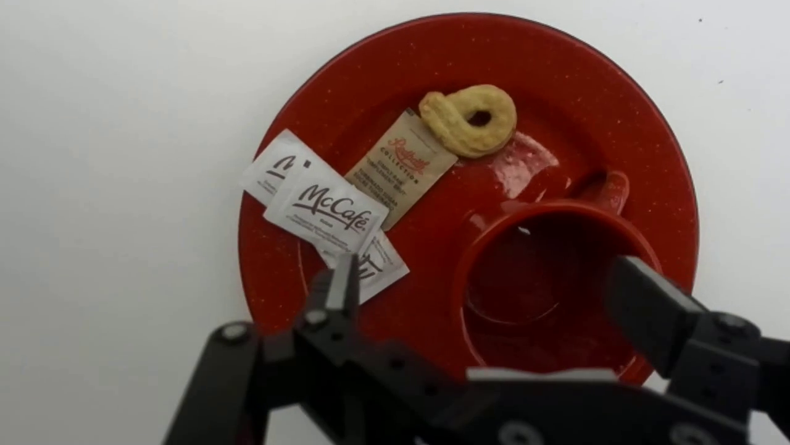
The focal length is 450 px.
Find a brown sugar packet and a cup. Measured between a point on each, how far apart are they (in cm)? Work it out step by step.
Brown sugar packet: pixel (407, 161), depth ~ 27.6 cm
Cup: pixel (541, 248), depth ~ 27.7 cm
Gap in the image plane ~ 9.7 cm
Depth gap = 27.7 - 27.6 = 0.1 cm
Straight-line distance = sqrt(gap in the image plane**2 + depth gap**2) = sqrt(9.7**2 + 0.1**2) = 9.7 cm
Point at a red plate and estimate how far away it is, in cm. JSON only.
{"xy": [590, 121], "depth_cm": 25.6}
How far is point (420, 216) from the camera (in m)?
0.285
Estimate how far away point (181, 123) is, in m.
0.282
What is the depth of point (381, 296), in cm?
29.1
